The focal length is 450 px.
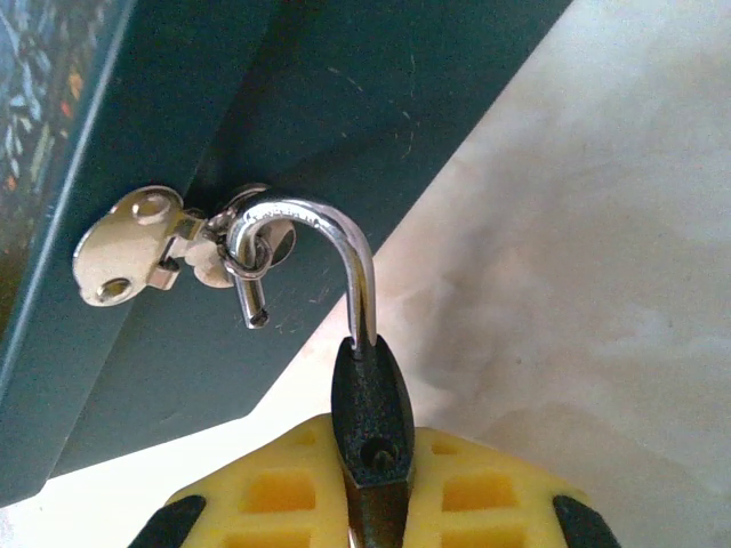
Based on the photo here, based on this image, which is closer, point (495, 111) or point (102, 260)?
point (102, 260)

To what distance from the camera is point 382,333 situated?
116mm

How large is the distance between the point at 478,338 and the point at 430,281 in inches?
0.69

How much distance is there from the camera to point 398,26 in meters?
0.070

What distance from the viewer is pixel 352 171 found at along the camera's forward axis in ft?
0.297

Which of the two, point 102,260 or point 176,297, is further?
point 176,297

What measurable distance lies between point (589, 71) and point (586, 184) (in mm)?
22

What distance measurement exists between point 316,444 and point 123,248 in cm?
4.6

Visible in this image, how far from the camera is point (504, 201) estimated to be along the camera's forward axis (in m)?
0.097

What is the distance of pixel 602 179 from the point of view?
8.5 cm

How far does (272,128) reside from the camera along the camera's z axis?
0.235ft

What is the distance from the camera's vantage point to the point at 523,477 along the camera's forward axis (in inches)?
2.72

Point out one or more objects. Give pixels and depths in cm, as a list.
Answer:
- padlock [371,417]: 7.7 cm

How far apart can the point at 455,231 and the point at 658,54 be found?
49mm

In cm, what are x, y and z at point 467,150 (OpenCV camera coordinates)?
(2.3, -2.9, 10.2)

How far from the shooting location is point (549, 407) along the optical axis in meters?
0.091

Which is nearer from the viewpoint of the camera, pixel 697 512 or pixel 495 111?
pixel 697 512

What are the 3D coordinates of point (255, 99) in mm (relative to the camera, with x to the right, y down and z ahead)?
(-16, -26, 66)
